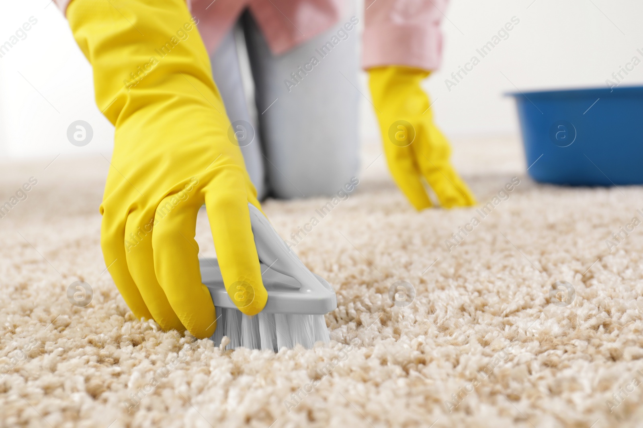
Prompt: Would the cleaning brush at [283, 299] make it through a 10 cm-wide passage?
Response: yep

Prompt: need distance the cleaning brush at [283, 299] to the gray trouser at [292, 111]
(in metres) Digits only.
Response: 0.548

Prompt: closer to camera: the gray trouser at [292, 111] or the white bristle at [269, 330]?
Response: white bristle

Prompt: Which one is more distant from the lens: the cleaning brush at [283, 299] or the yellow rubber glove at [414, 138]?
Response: yellow rubber glove

